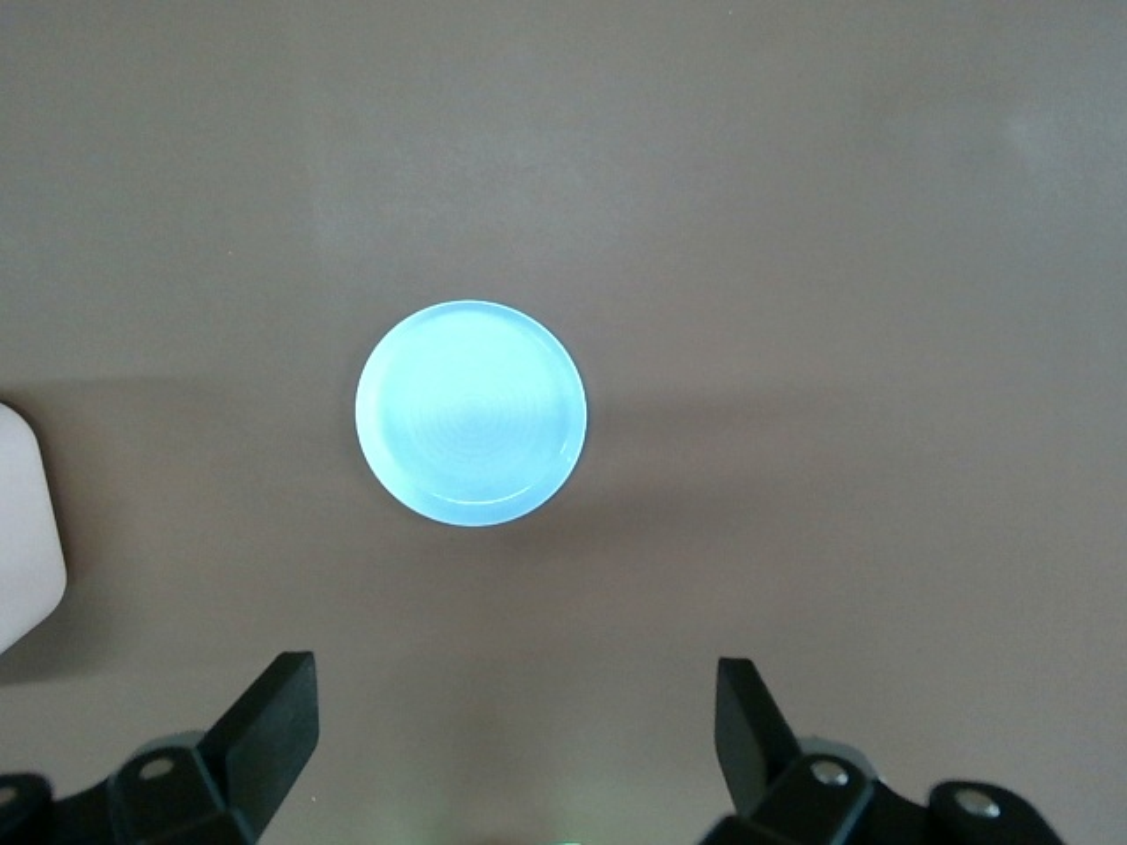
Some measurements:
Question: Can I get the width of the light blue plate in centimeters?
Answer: 18.4

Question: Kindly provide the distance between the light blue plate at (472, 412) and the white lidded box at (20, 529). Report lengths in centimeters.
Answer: 35.1

